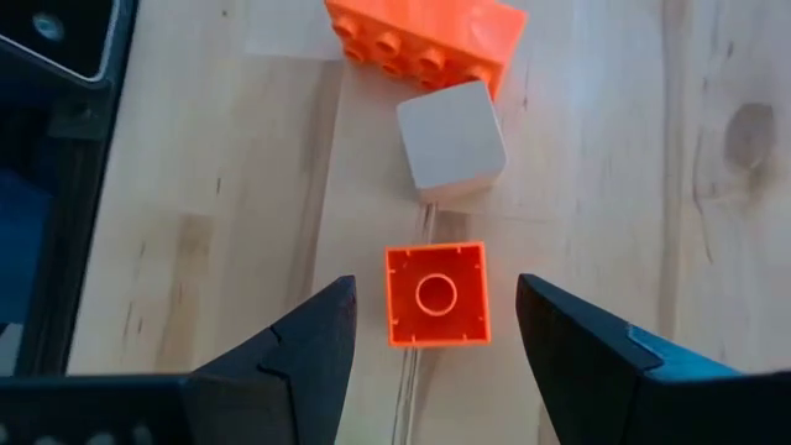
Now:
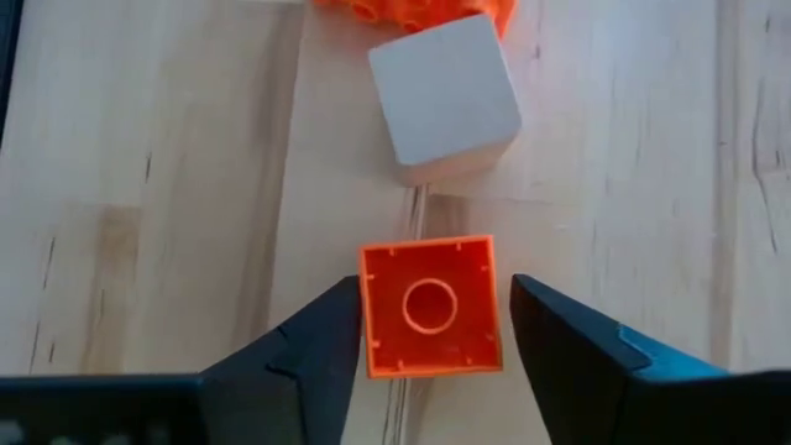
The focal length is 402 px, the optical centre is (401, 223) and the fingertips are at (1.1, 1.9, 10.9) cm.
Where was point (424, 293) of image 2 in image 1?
[432, 285]
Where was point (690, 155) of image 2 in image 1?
[643, 184]
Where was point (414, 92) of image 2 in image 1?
[429, 136]
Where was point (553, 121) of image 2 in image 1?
[535, 156]
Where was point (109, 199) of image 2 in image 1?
[187, 209]
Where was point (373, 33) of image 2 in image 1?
[398, 85]
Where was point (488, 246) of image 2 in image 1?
[481, 250]
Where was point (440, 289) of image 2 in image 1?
[444, 282]
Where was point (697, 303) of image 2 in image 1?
[648, 300]
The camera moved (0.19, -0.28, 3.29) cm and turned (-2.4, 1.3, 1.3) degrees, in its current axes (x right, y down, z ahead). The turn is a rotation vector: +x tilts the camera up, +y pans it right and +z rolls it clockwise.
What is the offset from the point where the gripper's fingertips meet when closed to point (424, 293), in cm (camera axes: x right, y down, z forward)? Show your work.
Match in image 1: (432, 285)
Lens distortion: small
Without the rotation = (432, 285) rotated by (2.4, -1.3, -1.3) degrees = (424, 267)
Parallax in y = 267 - 293 = -26 px
Pixels from centre = 267 - 223 = 44 px
Depth = (focal length * move down - pixels from centre * move ahead) / parallax = (402 * (-0.28) - 44 * 3.29) / (-26) = (-112.56 - 144.76) / (-26) = -257.32 / (-26) = 9.9 cm
Right of the camera = (x - centre x) * depth / focal length = (424 - 401) * 9.9 / 402 = 0.6 cm
Down from the camera = (y - centre y) * depth / focal length = (293 - 223) * 9.9 / 402 = 1.7 cm
From the fingertips = (right, down, depth) - fingertips = (0.6, 1.7, 9.9) - (1.1, 1.9, 10.9) = (-0.5, -0.2, -1.0) cm
If I closed now, would that point be between the fingertips? yes
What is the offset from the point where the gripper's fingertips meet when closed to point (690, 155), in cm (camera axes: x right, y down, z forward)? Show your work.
Match in image 1: (643, 184)
Lens distortion: small
Without the rotation = (643, 184) rotated by (2.4, -1.3, -1.3) degrees = (631, 162)
Parallax in x = 631 - 690 = -59 px
Pixels from centre = 631 - 401 = 230 px
Depth = (focal length * move right - pixels from centre * move ahead) / parallax = (402 * 0.19 - 230 * 3.29) / (-59) = (76.38 - 756.7) / (-59) = -680.32 / (-59) = 11.5 cm
Right of the camera = (x - centre x) * depth / focal length = (690 - 401) * 11.5 / 402 = 8.3 cm
Down from the camera = (y - centre y) * depth / focal length = (155 - 223) * 11.5 / 402 = -1.9 cm
From the fingertips = (right, down, depth) - fingertips = (8.3, -1.9, 11.5) - (1.1, 1.9, 10.9) = (7.2, -3.8, 0.6) cm
If I closed now, would that point be between the fingertips? no
